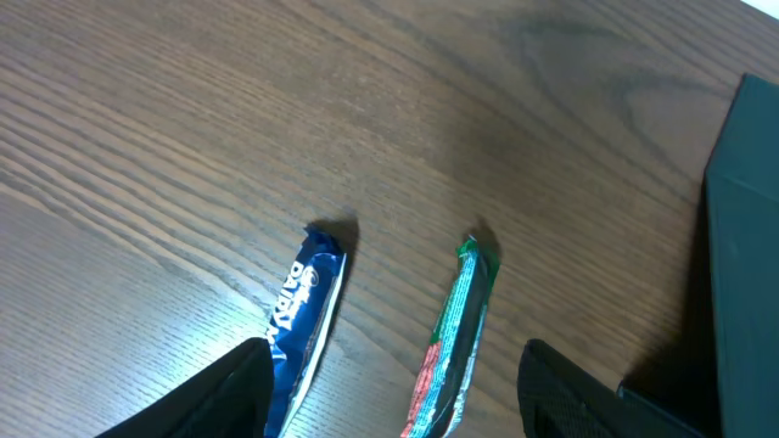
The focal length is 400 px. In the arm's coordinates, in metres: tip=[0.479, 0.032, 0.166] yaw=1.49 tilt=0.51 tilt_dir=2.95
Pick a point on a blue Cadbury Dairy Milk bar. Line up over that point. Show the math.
Blue Cadbury Dairy Milk bar: at (298, 326)
Spot straight below the gripper: (374, 282)
Error right in the picture ≈ -0.046 m
Error up in the picture ≈ -0.025 m
Picture right, in the arm's axes = (cos(yaw), sin(yaw)) = (cos(1.49), sin(1.49)) = (0.081, 0.997)
Picture up, in the arm's axes = (-sin(yaw), cos(yaw)) = (-0.997, 0.081)
Move = error right × picture right + error up × picture up = -0.046 × (0.081, 0.997) + (-0.025) × (-0.997, 0.081) = (0.021, -0.048) m
Goal = tip + move = (0.479, 0.032) + (0.021, -0.048) = (0.500, -0.016) m
Length of the move = √(0.021² + (-0.048)²) = 0.052 m
Lined up already (within 0.02 m)? 0.052 ≥ 0.02, so no
